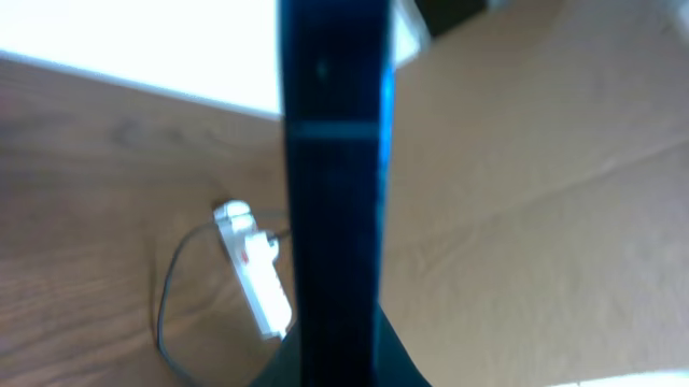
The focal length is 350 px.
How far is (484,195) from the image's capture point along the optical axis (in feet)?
2.543

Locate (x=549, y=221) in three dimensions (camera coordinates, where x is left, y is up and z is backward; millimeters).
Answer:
(-422, -60, -724)

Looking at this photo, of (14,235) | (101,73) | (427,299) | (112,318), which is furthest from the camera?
(427,299)

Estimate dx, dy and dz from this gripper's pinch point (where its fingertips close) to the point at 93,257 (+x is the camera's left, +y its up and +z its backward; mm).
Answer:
(265, -34, -268)

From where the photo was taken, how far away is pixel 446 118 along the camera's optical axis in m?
0.798

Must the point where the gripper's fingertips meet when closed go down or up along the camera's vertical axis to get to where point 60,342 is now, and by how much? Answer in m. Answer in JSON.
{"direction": "down", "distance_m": 0.101}

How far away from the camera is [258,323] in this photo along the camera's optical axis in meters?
0.520

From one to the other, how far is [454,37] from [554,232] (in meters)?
0.475

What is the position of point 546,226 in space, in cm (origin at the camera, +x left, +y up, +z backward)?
(-41.7, -6.9, -72.7)

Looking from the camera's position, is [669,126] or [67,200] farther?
[669,126]

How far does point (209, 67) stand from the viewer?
538 millimetres

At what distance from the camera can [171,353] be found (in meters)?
0.395

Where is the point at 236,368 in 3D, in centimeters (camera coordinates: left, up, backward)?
(14.6, -23.2, -46.0)

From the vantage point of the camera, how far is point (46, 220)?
13.36 inches

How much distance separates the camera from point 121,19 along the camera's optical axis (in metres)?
0.384

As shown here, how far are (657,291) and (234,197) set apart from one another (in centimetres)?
80.2

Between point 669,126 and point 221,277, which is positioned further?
point 669,126

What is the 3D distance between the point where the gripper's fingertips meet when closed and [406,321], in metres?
0.849

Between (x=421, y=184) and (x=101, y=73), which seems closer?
(x=101, y=73)

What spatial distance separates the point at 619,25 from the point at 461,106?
31.1 centimetres

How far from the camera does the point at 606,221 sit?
68.0 centimetres

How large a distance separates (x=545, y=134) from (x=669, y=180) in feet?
0.727

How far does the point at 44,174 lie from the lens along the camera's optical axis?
0.354 meters

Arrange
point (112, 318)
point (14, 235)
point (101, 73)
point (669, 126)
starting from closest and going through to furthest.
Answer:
point (14, 235) → point (112, 318) → point (101, 73) → point (669, 126)

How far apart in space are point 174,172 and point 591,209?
2.497 feet

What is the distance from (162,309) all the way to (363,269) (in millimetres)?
431

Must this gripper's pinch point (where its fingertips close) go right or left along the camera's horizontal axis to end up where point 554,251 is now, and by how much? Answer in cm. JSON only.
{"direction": "right", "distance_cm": 43.5}
